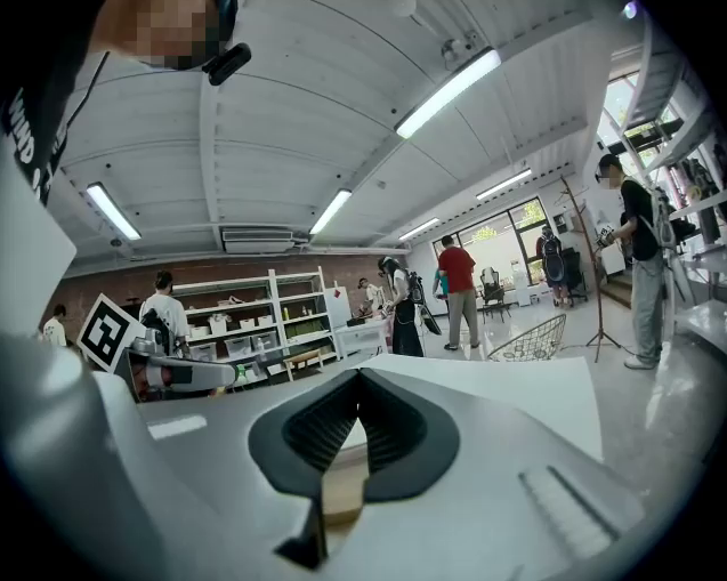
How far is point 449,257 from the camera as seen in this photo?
89.82 inches

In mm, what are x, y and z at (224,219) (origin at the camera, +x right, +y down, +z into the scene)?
(-2260, -1142, 2220)

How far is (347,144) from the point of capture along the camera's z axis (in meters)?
1.638

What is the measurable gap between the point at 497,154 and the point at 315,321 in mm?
4521

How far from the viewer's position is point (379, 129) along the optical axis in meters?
1.500

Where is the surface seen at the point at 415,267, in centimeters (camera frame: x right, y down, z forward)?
(163.6, -70.8, 523.5)

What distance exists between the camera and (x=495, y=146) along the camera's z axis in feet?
5.909

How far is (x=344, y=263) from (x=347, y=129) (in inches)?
126.68

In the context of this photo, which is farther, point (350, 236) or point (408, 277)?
point (350, 236)

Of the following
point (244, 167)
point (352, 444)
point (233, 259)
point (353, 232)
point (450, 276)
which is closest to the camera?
point (352, 444)

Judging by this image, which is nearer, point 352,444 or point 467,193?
point 352,444

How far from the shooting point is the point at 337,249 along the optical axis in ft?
13.311

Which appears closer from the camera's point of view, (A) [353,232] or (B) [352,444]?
(B) [352,444]

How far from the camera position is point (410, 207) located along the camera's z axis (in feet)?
11.239

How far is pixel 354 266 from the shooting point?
4.636 m

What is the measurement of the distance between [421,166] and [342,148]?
1.267 metres

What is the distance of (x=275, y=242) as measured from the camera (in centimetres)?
293.6

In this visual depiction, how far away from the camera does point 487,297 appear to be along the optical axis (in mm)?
3027

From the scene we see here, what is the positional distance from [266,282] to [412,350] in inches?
107.42

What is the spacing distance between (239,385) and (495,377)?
9.646 ft

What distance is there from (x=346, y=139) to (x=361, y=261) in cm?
335.0

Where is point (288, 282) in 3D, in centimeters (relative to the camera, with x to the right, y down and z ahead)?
(-157.9, -16.4, 344.1)

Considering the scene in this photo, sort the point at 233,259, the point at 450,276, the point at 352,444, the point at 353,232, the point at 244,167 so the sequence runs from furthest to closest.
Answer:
1. the point at 353,232
2. the point at 233,259
3. the point at 450,276
4. the point at 244,167
5. the point at 352,444
